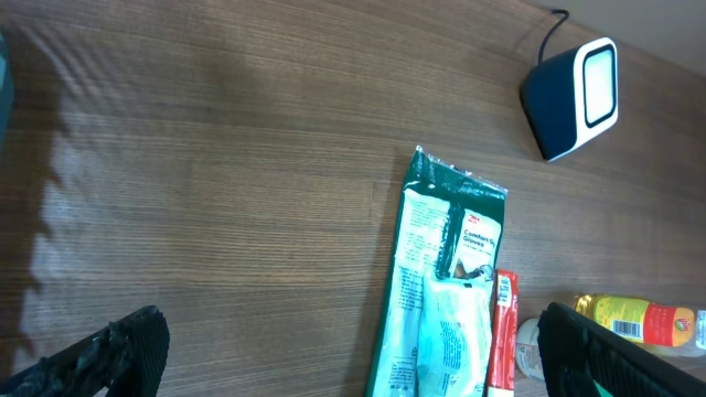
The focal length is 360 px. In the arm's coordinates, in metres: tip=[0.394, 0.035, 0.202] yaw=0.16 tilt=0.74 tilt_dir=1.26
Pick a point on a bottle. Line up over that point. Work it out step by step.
Bottle: at (663, 326)
Going straight down, the gripper lands at: (250, 284)
Error right in the picture: about 0.401 m
Error up in the picture: about -0.043 m
Picture right, in the arm's axes = (cos(yaw), sin(yaw)) = (cos(0.16), sin(0.16)) = (0.987, 0.159)
Picture up, in the arm's axes = (-sin(yaw), cos(yaw)) = (-0.159, 0.987)
Move = error right * picture right + error up * picture up = 0.401 * (0.987, 0.159) + (-0.043) * (-0.159, 0.987) = (0.403, 0.021) m
Goal = tip + move = (0.394, 0.035) + (0.403, 0.021) = (0.797, 0.056) m
Length of the move = sqrt(0.403^2 + 0.021^2) = 0.404 m
Lined up to begin with (within 0.02 m)? 0.404 >= 0.02, so no
